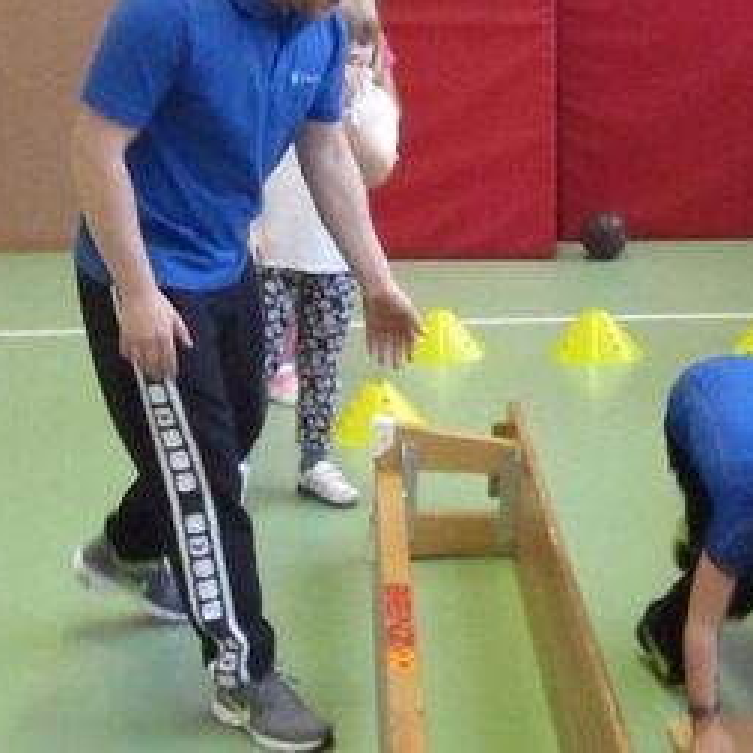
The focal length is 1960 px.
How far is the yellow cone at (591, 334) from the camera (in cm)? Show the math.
Opposite edges: (553, 350), (640, 350)
Real span ≈ 27.4 cm
Span in the image = 640 - 553 = 87 px
Distance = focal length · real span / span in the image = 1960 · 27.4 / 87 = 617.3 cm
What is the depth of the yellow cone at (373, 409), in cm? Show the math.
Opposite edges: (337, 443), (413, 404)
Real span ≈ 23.2 cm
Span in the image = √((413 - 337)² + (443 - 404)²) = 85 px
Distance = focal length · real span / span in the image = 1960 · 23.2 / 85 = 535.0 cm
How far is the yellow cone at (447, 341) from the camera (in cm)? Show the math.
Opposite edges: (411, 351), (484, 351)
Real span ≈ 23.0 cm
Span in the image = 484 - 411 = 73 px
Distance = focal length · real span / span in the image = 1960 · 23.0 / 73 = 617.5 cm
